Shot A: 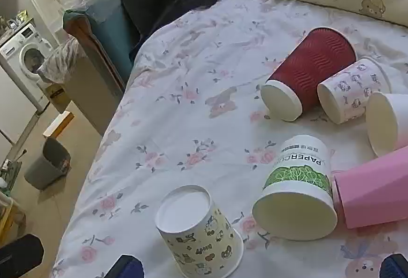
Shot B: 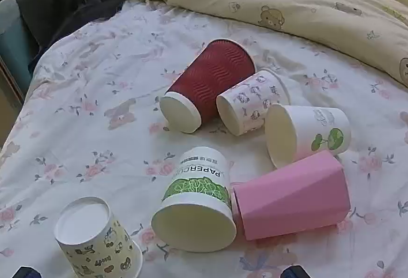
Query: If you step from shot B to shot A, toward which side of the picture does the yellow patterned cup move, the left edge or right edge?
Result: right edge
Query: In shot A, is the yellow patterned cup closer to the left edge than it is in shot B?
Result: no
